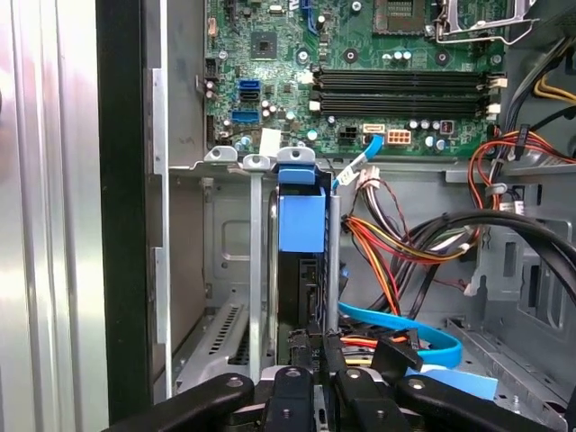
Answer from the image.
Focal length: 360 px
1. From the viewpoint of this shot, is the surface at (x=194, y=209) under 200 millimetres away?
Nope
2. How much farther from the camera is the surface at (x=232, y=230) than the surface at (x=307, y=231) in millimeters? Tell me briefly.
159 millimetres, approximately.
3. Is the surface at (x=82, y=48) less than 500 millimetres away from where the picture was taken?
Yep
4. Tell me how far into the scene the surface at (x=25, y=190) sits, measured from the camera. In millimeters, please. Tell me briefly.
Maybe 329 millimetres.
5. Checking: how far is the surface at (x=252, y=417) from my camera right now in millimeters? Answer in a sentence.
It's about 100 millimetres away.
